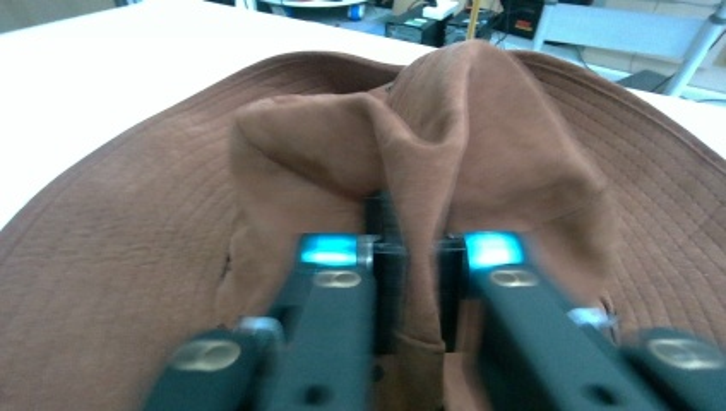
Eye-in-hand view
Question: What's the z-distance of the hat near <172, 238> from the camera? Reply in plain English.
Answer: Its depth is about 17.2 centimetres.

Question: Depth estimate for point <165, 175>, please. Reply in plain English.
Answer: Depth: 18.6 centimetres.

